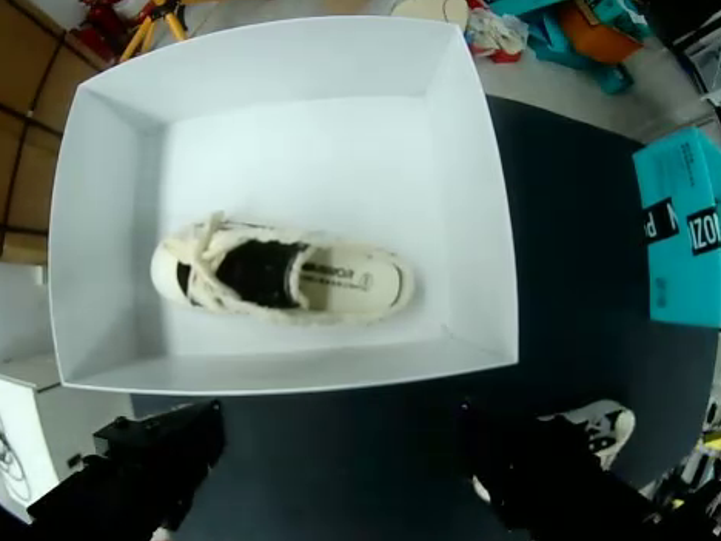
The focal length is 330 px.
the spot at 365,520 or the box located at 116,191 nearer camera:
the box located at 116,191
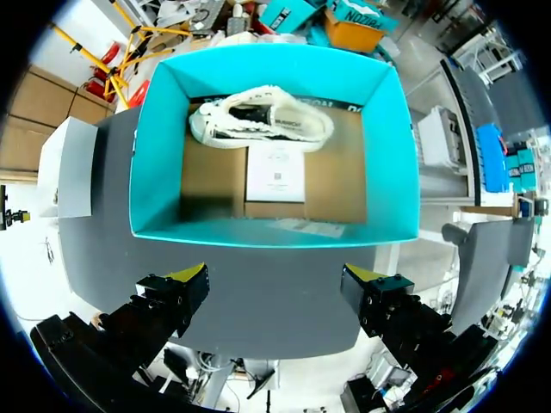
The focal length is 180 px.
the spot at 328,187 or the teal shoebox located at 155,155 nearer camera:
the teal shoebox located at 155,155
